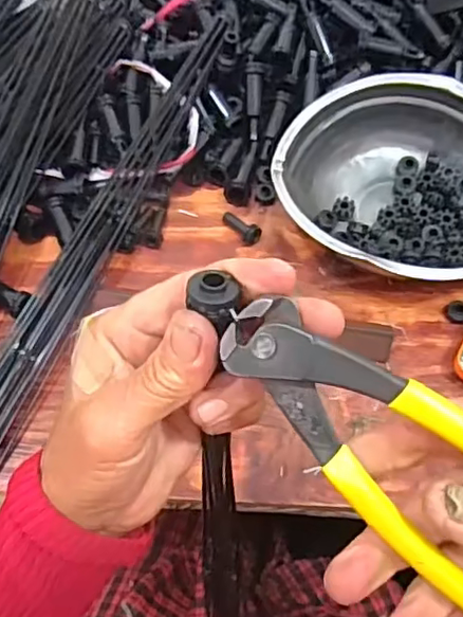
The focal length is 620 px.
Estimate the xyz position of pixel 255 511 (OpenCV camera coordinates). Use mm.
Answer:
(18, 153, 455)

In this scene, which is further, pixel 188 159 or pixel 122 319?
pixel 188 159

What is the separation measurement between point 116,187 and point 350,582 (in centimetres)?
41.3

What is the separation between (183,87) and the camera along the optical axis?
1.962 ft

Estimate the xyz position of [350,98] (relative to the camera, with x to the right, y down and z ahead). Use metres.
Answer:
(0.103, -0.178, 0.563)

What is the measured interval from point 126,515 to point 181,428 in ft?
0.148

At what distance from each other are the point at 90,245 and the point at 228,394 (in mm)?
330

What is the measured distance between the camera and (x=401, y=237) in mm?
563

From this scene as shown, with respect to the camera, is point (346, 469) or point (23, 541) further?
point (23, 541)

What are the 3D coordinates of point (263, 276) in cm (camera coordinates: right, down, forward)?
(1.1, -1.1, 22.1)

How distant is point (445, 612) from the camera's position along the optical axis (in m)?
0.223

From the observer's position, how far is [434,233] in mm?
565

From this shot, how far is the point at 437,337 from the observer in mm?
526

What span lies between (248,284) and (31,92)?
43.4 cm

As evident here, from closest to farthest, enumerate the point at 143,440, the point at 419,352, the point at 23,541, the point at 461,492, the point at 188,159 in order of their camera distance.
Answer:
the point at 461,492 < the point at 143,440 < the point at 23,541 < the point at 419,352 < the point at 188,159

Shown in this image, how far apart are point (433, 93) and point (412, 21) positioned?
0.438ft

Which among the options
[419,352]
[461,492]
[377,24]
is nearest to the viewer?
[461,492]

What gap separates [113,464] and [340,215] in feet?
1.317

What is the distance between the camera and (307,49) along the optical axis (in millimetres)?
631

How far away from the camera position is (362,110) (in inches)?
22.61

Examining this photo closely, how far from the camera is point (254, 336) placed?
21.6cm

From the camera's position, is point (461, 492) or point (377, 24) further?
point (377, 24)

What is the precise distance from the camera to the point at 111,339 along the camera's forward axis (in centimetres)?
24.8
